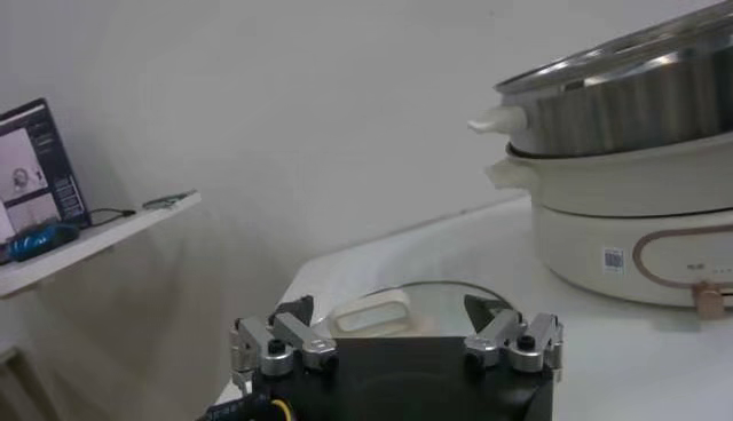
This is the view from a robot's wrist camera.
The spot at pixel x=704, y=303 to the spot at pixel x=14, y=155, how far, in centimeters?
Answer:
105.9 centimeters
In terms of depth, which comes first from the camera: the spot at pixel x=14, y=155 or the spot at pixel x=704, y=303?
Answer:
The spot at pixel x=704, y=303
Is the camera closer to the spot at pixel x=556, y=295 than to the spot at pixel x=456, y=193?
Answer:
Yes
